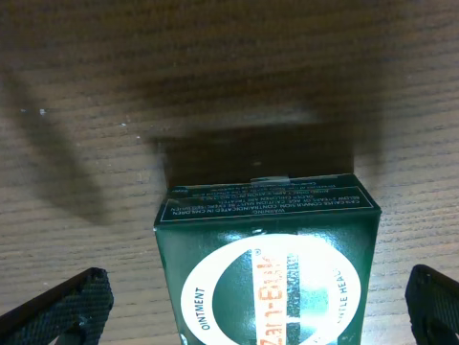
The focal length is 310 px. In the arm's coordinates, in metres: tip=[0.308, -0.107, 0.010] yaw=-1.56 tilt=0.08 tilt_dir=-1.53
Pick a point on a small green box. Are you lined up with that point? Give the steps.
Small green box: pixel (266, 241)
Going straight down, the gripper lands at: (247, 283)
Gap right in the picture ≈ 0.005 m
Gap up in the picture ≈ 0.019 m
Picture right, in the arm's axes = (cos(yaw), sin(yaw)) = (cos(-1.56), sin(-1.56)) = (0.011, -1.000)
Picture up, in the arm's axes = (-sin(yaw), cos(yaw)) = (1.000, 0.011)
Move = gap right * picture right + gap up * picture up = 0.005 * (0.011, -1.000) + 0.019 * (1.000, 0.011) = (0.019, -0.005) m
New position = tip + move = (0.308, -0.107) + (0.019, -0.005) = (0.327, -0.112) m
Length of the move = sqrt(0.019^2 + (-0.005)^2) = 0.01965 m
Lined up (within 0.02 m)? 0.01965 < 0.02, so yes
